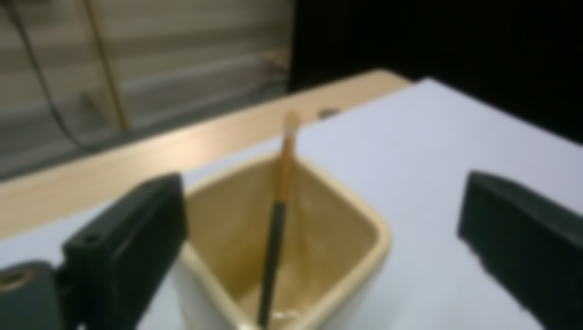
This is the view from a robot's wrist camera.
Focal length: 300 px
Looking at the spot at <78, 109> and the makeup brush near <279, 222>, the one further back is the spot at <78, 109>.
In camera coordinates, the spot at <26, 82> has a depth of 1.025 metres.
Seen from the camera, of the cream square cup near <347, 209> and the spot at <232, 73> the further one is the spot at <232, 73>.
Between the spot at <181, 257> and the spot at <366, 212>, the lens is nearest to the spot at <181, 257>.
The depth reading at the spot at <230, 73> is 1.928 metres.
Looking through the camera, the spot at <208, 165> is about 0.316 metres away.
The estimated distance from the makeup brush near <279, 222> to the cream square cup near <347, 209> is 0.037 metres.
